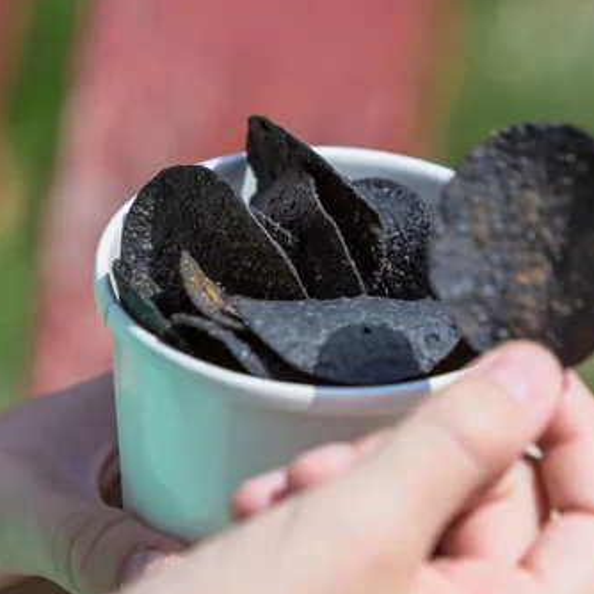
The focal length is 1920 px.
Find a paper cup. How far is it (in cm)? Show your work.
Pixel: (230, 408)
Endpoints: (134, 511), (425, 162)
Apparent span = sqrt((425 - 134)^2 + (511 - 162)^2) = 454 px
True span: about 11.1 cm
Distance from the camera = focal length * true span / apparent span = 1920 * 11.1 / 454 = 46.9 cm
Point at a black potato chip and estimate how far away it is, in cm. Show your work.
Pixel: (532, 242)
Endpoints: (529, 338), (536, 125)
Apparent span = sqrt((536 - 529)^2 + (338 - 125)^2) = 213 px
True span: about 4.8 cm
Distance from the camera = focal length * true span / apparent span = 1920 * 4.8 / 213 = 43.3 cm
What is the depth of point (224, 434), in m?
0.461
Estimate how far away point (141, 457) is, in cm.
49.7
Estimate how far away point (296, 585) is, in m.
0.385
